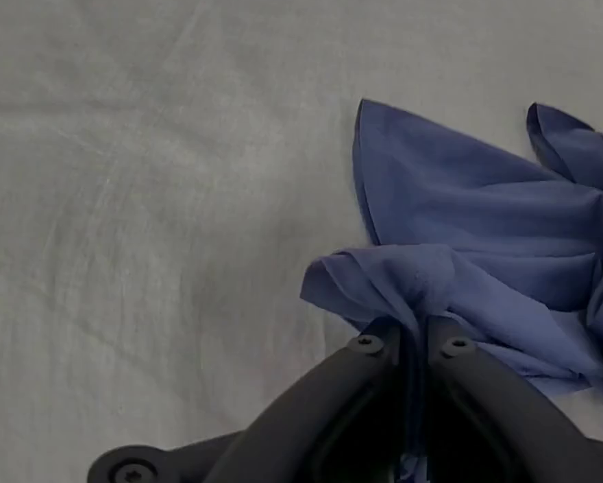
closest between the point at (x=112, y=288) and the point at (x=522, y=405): The point at (x=522, y=405)
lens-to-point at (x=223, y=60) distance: 26.6 centimeters
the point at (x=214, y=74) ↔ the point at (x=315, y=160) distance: 10.2 centimeters
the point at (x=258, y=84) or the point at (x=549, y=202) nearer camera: The point at (x=549, y=202)
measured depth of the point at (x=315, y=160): 23.6 centimeters
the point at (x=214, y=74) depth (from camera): 26.0 centimeters
